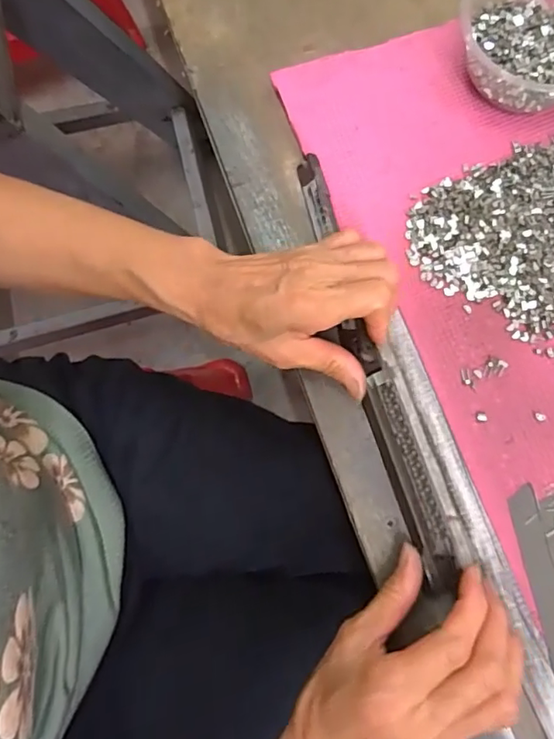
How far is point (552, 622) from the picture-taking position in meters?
0.33

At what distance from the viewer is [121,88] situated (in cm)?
87.5

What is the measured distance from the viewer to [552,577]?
0.33 m

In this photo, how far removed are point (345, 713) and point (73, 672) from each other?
21.1 centimetres

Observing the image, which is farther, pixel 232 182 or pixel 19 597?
pixel 232 182

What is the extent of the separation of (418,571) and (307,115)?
313 mm

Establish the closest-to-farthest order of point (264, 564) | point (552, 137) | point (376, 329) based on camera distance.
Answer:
1. point (376, 329)
2. point (552, 137)
3. point (264, 564)

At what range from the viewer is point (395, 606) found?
1.055 feet

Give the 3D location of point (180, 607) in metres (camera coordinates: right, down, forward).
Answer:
(-0.072, 0.197, 0.550)

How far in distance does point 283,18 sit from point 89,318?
0.65 metres

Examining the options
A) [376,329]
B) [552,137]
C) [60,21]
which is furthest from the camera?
[60,21]

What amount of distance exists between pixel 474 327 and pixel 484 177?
0.363ft

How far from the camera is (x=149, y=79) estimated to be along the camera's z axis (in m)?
0.85

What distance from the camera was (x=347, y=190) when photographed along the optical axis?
0.36 metres

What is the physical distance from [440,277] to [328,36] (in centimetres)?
22.1

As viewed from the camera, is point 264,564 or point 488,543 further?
point 264,564

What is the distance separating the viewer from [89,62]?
800 millimetres

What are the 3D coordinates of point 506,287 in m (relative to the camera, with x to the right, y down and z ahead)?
(0.162, -0.061, 0.341)

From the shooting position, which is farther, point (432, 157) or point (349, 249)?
point (432, 157)

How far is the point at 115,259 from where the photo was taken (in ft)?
1.10

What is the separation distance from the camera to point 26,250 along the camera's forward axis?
341 millimetres

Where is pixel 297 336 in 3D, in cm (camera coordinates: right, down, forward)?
(1.8, -2.7, 32.8)

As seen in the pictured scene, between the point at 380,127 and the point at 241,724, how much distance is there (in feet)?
1.62
